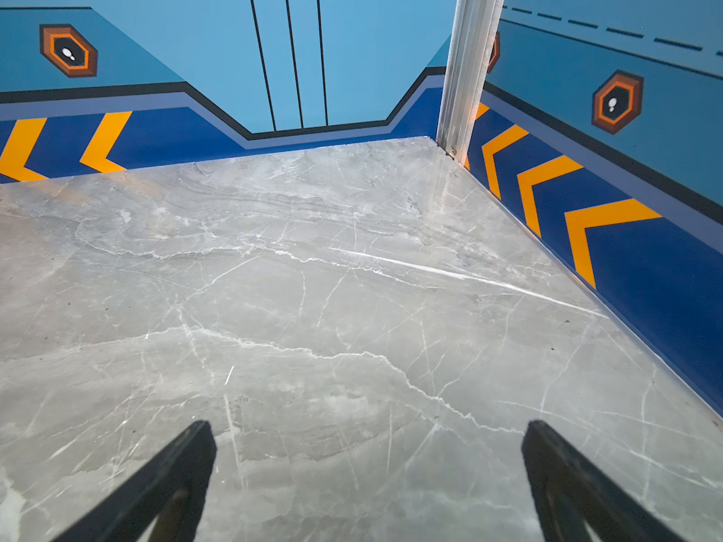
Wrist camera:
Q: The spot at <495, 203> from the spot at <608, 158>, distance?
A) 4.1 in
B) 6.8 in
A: A)
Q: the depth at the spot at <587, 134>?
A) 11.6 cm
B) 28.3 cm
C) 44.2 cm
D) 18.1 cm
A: B)
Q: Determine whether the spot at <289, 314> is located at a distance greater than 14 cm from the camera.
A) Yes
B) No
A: A)
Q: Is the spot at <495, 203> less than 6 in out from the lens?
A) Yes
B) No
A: B)
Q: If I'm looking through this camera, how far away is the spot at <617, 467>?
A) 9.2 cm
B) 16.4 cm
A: B)
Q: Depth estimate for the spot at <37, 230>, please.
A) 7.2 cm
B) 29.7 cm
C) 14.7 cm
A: B)
